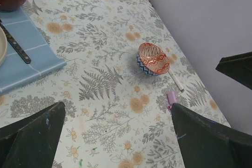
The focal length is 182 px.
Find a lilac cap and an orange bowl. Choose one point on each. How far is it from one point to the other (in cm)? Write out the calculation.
Lilac cap: at (172, 98), depth ~ 57.4 cm
Orange bowl: at (153, 59), depth ~ 61.1 cm
Difference across the image ~ 14.0 cm
Depth difference = 61.1 - 57.4 = 3.7 cm
Distance = sqrt(difference across the image**2 + depth difference**2) = sqrt(14.0**2 + 3.7**2) = 14.5 cm
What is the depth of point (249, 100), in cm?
66.2
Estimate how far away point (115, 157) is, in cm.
40.9
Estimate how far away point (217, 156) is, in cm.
8.0
